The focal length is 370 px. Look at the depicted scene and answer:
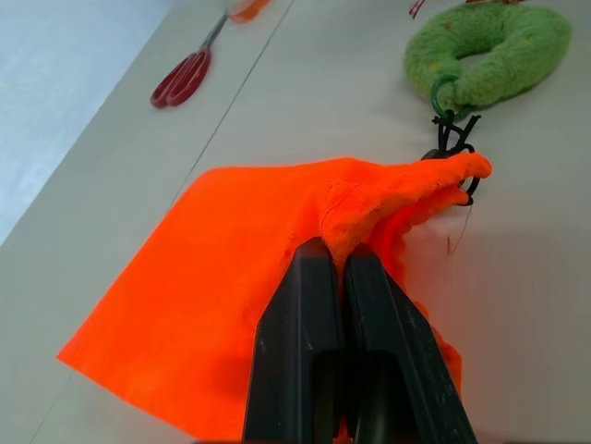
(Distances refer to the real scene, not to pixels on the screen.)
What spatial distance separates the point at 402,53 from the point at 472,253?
155mm

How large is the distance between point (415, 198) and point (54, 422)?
0.289 m

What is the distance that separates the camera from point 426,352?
6.2 cm

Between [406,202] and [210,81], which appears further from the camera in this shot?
[210,81]

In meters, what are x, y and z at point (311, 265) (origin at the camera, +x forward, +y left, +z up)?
(0.074, -0.003, -0.009)

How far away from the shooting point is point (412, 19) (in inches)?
9.63

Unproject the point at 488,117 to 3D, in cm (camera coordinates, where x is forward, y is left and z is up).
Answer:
(17.1, -9.1, 5.0)

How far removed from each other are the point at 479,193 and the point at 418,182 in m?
0.072

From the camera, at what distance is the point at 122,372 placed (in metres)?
0.188

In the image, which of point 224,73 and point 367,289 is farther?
point 224,73

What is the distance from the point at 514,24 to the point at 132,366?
254 millimetres

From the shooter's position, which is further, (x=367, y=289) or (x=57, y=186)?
(x=57, y=186)

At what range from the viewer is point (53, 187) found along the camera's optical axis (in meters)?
0.543

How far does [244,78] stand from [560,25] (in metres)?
0.264

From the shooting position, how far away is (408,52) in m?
0.204

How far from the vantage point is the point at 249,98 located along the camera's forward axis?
328mm

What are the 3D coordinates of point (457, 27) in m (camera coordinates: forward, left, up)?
(0.195, -0.087, 0.106)

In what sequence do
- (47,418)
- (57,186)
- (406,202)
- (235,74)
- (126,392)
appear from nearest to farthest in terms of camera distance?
(406,202) → (126,392) → (47,418) → (235,74) → (57,186)

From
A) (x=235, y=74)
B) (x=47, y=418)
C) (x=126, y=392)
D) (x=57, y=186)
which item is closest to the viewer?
(x=126, y=392)

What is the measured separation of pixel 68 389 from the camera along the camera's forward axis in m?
0.258

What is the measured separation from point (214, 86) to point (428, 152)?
0.281 meters

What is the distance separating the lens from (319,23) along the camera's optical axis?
1.066 feet

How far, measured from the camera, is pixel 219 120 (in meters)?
0.341
